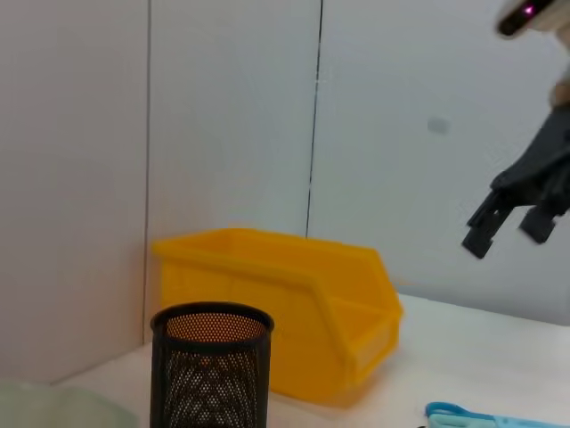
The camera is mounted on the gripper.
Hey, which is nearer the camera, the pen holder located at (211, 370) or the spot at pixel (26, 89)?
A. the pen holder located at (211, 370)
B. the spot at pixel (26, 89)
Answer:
A
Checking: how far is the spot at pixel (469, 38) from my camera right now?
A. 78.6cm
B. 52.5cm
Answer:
A
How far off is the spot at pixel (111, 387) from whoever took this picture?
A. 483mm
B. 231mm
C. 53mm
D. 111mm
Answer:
A
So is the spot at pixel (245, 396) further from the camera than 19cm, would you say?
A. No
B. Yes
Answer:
B
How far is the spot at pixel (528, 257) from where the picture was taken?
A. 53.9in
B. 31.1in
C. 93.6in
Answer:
B
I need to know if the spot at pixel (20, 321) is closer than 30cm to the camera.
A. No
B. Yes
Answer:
A
